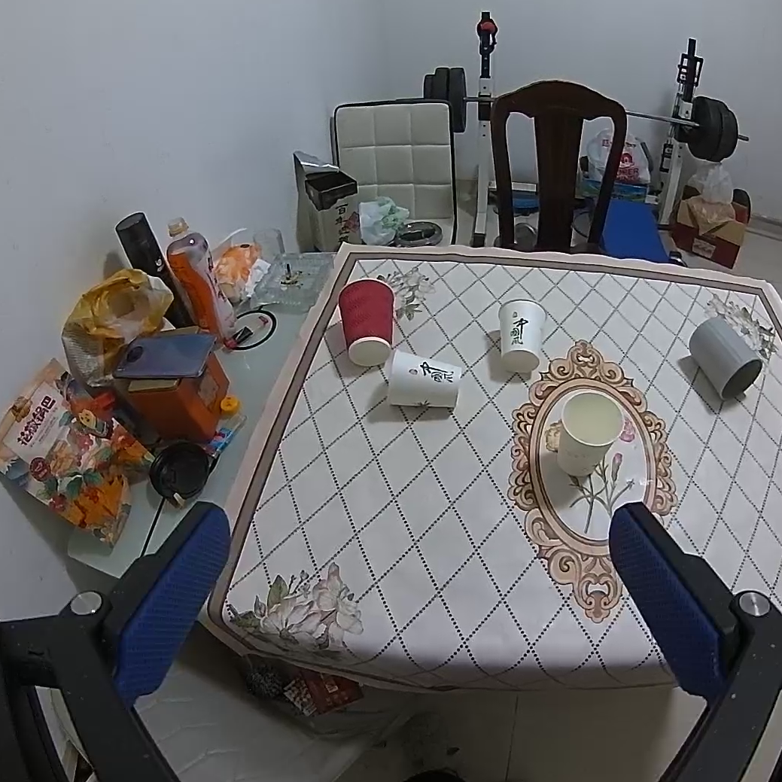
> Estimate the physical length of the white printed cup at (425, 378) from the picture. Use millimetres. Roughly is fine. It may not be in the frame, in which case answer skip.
around 93mm
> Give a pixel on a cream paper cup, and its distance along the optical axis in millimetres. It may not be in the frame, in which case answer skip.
(589, 432), 459mm
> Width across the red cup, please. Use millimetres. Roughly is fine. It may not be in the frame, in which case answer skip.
around 75mm
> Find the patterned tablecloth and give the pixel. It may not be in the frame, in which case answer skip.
(415, 536)
